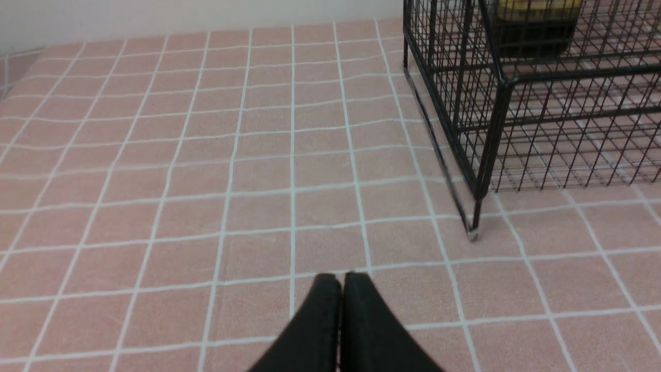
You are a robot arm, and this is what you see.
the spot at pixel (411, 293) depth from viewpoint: 30.2 centimeters
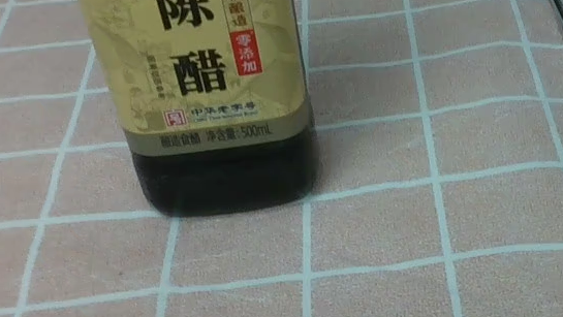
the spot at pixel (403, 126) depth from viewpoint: 40.5 centimeters
